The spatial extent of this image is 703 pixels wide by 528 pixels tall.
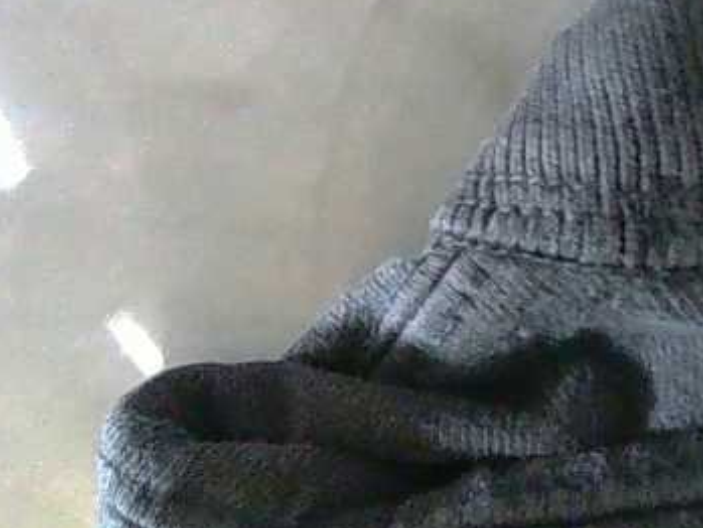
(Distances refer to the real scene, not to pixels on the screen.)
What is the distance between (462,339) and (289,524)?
21 mm

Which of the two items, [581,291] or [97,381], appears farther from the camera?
[97,381]

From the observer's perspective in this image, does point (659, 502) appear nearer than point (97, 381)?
Yes

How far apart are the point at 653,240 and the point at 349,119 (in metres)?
0.030

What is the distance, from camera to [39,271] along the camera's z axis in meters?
0.082

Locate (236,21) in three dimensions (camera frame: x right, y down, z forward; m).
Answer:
(-0.010, -0.022, 0.071)

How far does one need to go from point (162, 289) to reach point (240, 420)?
0.016m

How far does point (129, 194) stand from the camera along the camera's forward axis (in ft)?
0.257

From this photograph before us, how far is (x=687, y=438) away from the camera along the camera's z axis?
6.5 cm

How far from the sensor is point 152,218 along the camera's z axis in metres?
0.079

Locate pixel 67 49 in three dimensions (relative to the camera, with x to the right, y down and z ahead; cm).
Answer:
(-2.5, -1.9, 7.2)

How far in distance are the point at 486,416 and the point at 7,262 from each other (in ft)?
0.163

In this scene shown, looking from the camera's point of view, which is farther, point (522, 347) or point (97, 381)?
point (97, 381)

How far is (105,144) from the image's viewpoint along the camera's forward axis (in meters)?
0.076

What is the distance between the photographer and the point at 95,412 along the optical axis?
90 millimetres

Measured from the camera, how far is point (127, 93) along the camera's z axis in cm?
7.4

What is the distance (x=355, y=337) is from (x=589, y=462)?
0.024 meters

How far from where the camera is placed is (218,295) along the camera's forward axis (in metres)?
0.083

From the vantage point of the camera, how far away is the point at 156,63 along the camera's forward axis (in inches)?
2.85

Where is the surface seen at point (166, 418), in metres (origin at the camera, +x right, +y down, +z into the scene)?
(-0.017, 0.014, 0.075)
